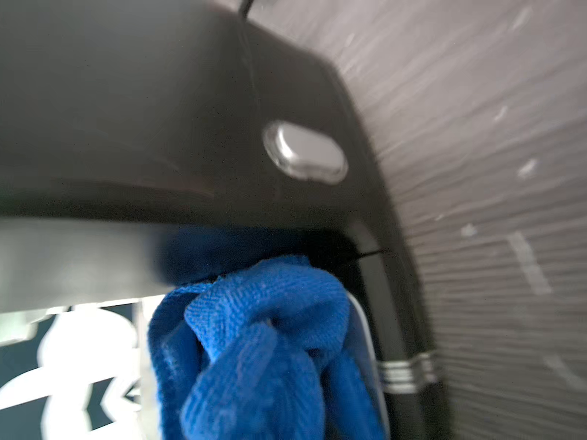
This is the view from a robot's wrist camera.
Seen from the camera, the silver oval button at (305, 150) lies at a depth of 8.1 cm.
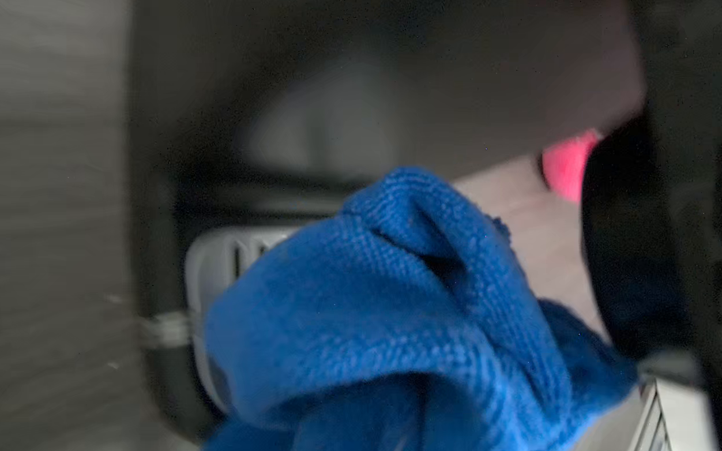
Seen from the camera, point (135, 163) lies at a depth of 15.0 cm.
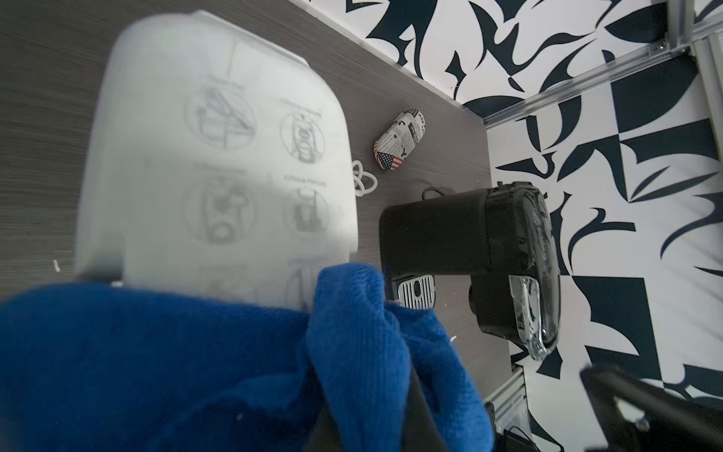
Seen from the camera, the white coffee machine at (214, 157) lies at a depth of 8.7 cm.
